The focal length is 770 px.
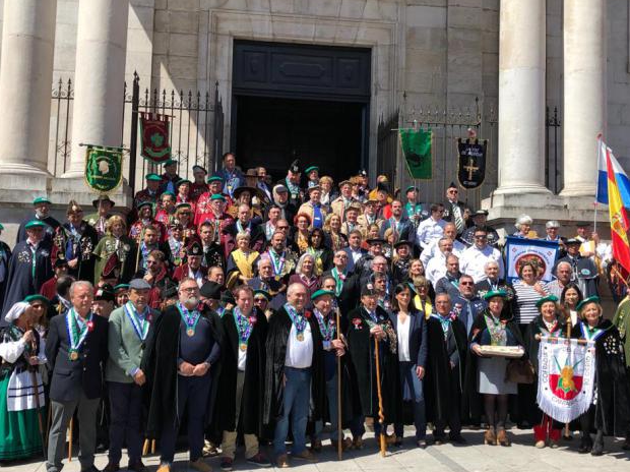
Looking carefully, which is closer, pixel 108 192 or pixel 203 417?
pixel 203 417

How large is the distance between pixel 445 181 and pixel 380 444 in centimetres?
900

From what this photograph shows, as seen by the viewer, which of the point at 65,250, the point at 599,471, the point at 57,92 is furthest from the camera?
the point at 57,92

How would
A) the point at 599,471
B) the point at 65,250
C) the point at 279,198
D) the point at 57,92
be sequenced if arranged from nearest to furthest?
the point at 599,471 → the point at 65,250 → the point at 279,198 → the point at 57,92

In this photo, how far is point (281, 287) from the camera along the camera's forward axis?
29.8 ft

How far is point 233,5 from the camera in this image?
646 inches

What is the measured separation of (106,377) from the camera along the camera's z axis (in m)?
7.34

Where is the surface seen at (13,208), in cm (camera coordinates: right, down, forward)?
(-472, -44, 1217)

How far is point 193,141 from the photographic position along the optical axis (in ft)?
52.8

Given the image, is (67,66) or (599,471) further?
(67,66)

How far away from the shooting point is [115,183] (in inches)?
484

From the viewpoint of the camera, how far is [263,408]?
7.76 metres

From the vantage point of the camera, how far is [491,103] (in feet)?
55.2

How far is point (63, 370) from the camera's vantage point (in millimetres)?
7082

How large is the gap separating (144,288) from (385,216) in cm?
546

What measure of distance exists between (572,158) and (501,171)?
1320 millimetres

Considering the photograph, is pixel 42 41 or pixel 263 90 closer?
pixel 42 41

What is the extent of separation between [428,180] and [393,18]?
3.71 metres

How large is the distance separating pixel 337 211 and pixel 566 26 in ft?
20.1

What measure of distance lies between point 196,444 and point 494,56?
489 inches

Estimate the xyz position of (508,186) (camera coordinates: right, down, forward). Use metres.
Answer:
(3.46, -0.88, 13.75)

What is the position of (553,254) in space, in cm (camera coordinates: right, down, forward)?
(327, 26, 1056)

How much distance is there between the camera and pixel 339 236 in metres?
10.9
